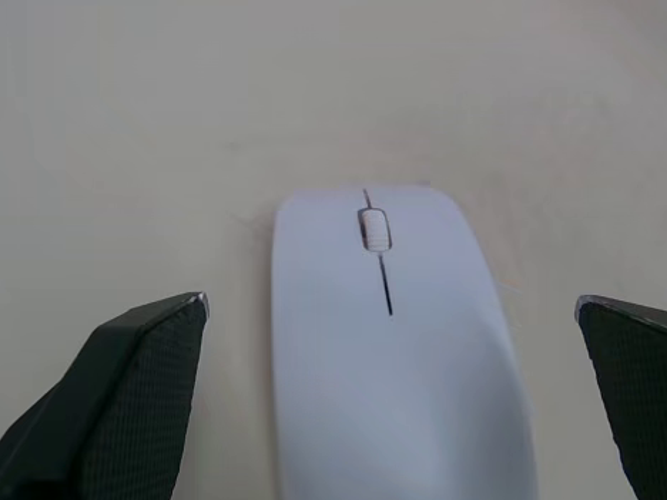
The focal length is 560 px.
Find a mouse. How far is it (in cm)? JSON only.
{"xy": [411, 497], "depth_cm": 10.6}
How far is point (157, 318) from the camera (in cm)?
8.1
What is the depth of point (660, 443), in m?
0.076
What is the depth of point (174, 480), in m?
0.080
